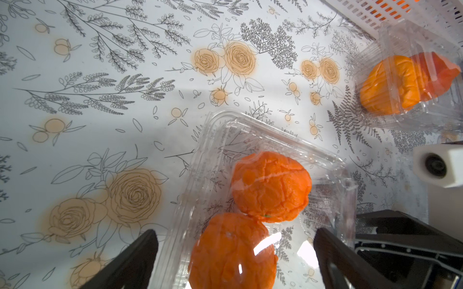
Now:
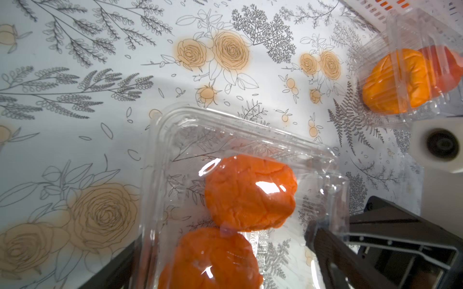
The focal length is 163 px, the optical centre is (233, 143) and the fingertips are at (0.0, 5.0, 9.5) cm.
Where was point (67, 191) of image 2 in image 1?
[106, 174]
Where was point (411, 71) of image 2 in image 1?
[403, 75]
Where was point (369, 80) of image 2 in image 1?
[365, 84]
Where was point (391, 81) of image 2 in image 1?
[385, 85]
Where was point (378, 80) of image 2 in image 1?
[374, 84]
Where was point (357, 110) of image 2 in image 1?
[355, 112]
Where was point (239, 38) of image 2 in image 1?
[247, 47]
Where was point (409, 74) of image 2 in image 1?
[402, 78]
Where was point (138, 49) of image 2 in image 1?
[162, 57]
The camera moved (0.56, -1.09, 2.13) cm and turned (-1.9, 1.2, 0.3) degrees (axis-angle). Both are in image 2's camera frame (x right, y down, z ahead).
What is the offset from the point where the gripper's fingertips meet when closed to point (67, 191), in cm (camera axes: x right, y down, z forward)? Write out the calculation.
Same point in image 1: (106, 174)
Lens distortion: small
Corrected for the turn = (106, 174) rotated by (1.9, -1.2, -0.3) degrees = (101, 170)
Shift in x = 101 − 67 = 34 px
Pixels from centre = 101 − 233 = -132 px
Depth = (focal length × move right − pixels from centre × move ahead) / shift = (163 × 0.56 − (-132) × 2.13) / 34 = (91.28 − (-281.16)) / 34 = 372.44 / 34 = 11.0 cm
Right of the camera ≈ -11.3 cm
Down from the camera ≈ 3.0 cm
Offset = (right, down, depth) − fingertips = (-11.3, 3.0, 11.0) − (0.0, 5.0, 9.5) = (-11.3, -2.0, 1.5) cm
Between the fingers? no
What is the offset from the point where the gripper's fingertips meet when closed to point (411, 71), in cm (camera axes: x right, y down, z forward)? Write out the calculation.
Same point in image 1: (403, 75)
Lens distortion: small
Corrected for the turn = (403, 75) rotated by (1.9, -1.2, -0.3) degrees = (398, 69)
Shift in x = 398 − 411 = -13 px
Pixels from centre = 398 − 233 = 165 px
Depth = (focal length × move right − pixels from centre × move ahead) / shift = (163 × 0.56 − 165 × 2.13) / (-13) = (91.28 − 351.45) / (-13) = -260.17 / (-13) = 20.0 cm
Right of the camera ≈ 21.9 cm
Down from the camera ≈ -8.3 cm
Offset = (right, down, depth) − fingertips = (21.9, -8.3, 20.0) − (0.0, 5.0, 9.5) = (21.9, -13.3, 10.5) cm
Between the fingers? no
